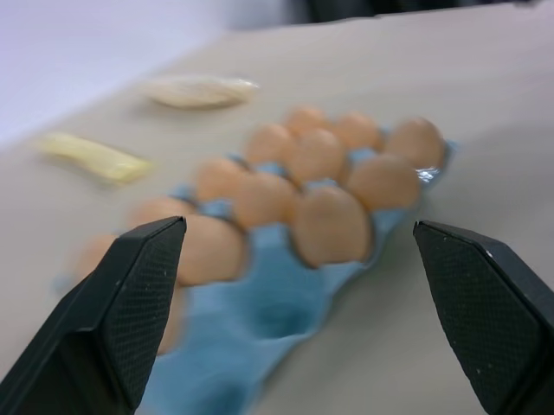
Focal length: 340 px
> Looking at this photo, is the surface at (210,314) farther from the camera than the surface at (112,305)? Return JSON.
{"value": true}
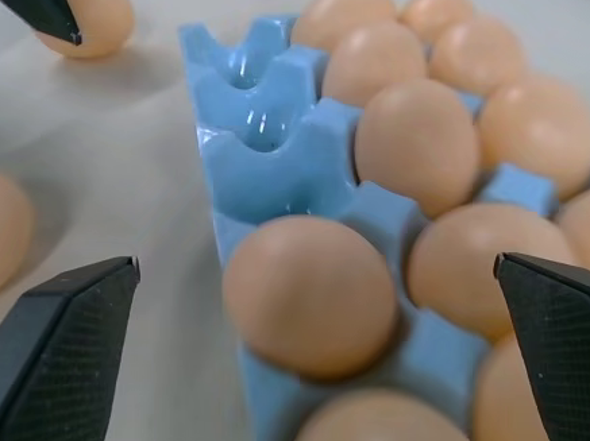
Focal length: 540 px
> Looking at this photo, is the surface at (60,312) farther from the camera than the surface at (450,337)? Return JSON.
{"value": false}
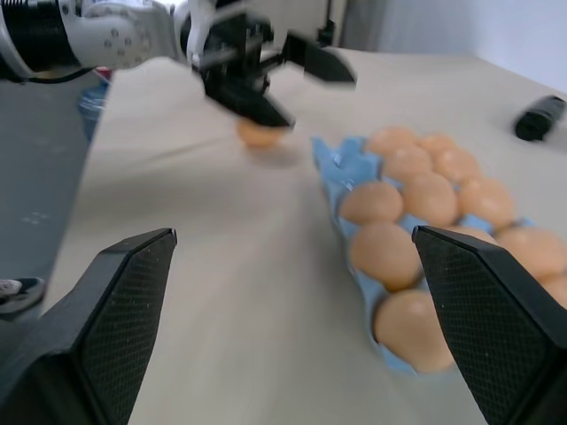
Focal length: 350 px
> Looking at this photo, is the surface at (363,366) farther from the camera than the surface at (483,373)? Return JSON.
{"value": true}
